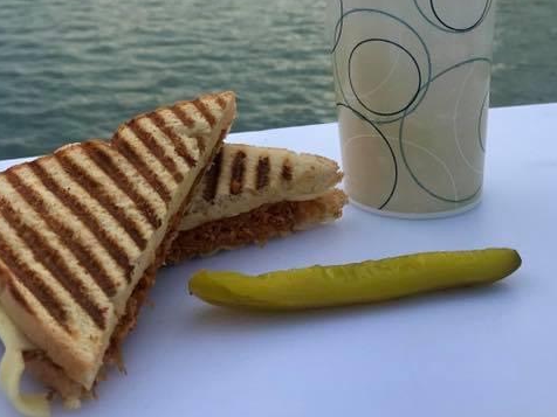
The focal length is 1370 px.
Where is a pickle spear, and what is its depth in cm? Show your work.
Position in the image: (355, 279)
Edges: (193, 293), (521, 263)
Size in pixels = √((521 − 193)² + (293 − 263)²) = 329 px
Actual size ≈ 12.5 cm
Depth = focal length × actual size ÷ size in pixels = 1370 × 12.5 ÷ 329 = 52.1 cm
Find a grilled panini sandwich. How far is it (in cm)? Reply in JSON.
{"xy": [81, 244], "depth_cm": 51.6}
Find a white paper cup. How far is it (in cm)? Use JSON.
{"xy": [411, 15], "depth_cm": 58.2}
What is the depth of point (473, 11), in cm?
58.8
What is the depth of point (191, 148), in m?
0.56
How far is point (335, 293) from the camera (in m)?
0.51
